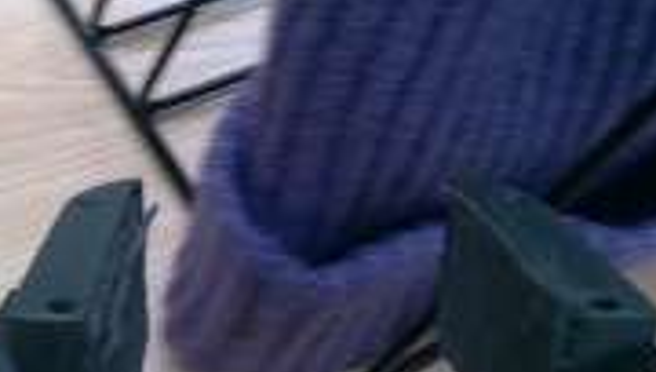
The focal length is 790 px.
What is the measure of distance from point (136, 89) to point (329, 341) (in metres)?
0.104

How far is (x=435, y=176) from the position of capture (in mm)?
135

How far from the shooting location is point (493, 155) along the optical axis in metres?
0.139

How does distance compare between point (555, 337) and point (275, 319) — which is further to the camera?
point (275, 319)

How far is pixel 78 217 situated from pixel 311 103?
4.5 cm

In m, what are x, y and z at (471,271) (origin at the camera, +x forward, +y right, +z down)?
(0.095, 0.016, 0.010)

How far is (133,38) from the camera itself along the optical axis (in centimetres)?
23.1

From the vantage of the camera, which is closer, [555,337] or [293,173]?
[555,337]

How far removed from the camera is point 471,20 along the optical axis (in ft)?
0.379

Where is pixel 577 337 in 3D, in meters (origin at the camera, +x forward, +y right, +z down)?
(0.075, 0.022, 0.014)

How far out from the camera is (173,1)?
24.3cm

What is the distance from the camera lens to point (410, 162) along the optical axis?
0.130m

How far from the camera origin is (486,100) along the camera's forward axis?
0.424 feet

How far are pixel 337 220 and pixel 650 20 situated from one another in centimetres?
5.8

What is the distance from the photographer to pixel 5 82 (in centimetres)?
21.3

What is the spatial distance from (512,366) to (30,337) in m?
0.049

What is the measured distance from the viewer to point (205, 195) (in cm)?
13.4

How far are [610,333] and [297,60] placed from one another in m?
0.062

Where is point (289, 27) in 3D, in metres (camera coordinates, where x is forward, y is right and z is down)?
(0.117, -0.006, -0.023)

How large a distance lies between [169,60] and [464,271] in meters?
0.137
